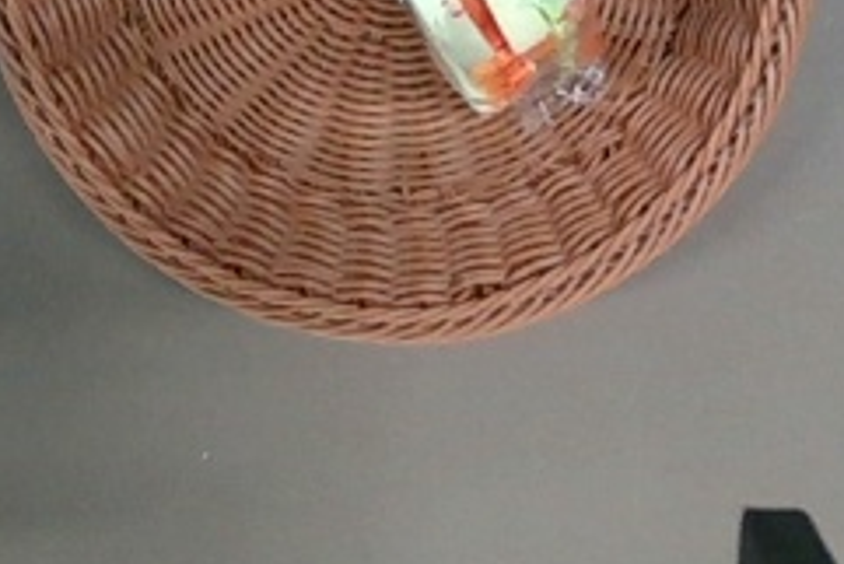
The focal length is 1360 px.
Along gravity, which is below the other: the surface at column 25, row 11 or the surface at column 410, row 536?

The surface at column 410, row 536 is lower.

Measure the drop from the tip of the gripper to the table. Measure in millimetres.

I'd estimate 375 mm.

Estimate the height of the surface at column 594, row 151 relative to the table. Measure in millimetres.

Its height is 19 mm.

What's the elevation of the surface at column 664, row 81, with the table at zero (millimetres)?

Its height is 22 mm.

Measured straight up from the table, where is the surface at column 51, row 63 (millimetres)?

Its height is 43 mm.

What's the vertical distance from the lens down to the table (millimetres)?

It's 518 mm up.

